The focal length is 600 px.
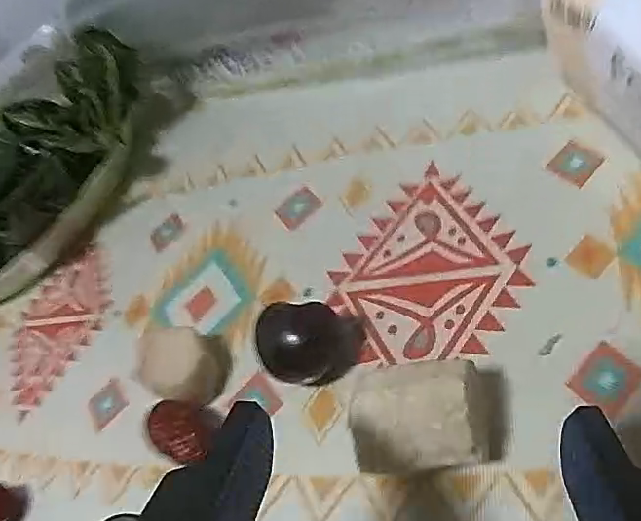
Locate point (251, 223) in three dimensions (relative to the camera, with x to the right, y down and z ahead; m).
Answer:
(-0.030, -0.016, 0.258)

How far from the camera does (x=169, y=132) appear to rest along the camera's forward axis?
342mm

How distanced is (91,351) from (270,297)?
0.302ft

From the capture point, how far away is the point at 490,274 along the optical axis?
191mm

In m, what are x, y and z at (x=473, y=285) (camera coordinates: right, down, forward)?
(0.050, 0.008, 0.191)

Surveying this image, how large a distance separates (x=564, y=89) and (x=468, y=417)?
0.157 meters

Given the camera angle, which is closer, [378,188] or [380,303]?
[380,303]

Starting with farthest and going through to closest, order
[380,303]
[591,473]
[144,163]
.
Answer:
[144,163] → [380,303] → [591,473]

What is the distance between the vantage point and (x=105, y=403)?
0.229 meters

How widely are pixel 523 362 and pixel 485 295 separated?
29 millimetres

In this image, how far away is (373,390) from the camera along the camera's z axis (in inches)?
6.14

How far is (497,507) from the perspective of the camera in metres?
0.145

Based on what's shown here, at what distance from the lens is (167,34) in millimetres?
316

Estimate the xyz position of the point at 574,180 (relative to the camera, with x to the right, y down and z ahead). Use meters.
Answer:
(0.091, -0.029, 0.201)

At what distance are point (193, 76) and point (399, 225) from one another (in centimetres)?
19.0

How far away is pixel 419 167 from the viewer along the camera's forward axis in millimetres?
237

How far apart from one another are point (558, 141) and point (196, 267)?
159 mm

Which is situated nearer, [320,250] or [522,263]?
[522,263]

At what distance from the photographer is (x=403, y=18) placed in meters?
0.275

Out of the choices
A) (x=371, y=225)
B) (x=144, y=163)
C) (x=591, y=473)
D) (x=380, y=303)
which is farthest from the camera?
(x=144, y=163)

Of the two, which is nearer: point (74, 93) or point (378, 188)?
point (378, 188)

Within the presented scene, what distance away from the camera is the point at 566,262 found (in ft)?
0.596

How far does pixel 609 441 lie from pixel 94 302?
24.1cm
